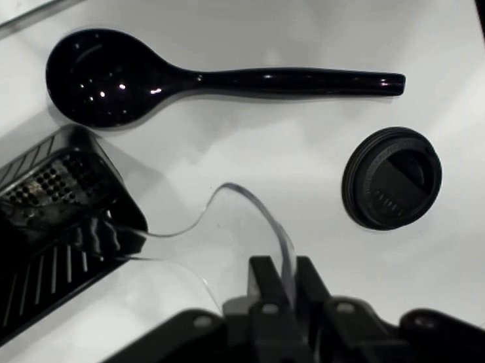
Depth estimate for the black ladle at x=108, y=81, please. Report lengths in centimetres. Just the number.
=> 29.0
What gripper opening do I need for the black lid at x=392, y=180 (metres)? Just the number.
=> 0.075
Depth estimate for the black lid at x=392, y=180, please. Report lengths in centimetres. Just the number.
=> 35.9
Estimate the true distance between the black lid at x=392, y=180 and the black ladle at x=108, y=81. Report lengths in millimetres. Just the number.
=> 218
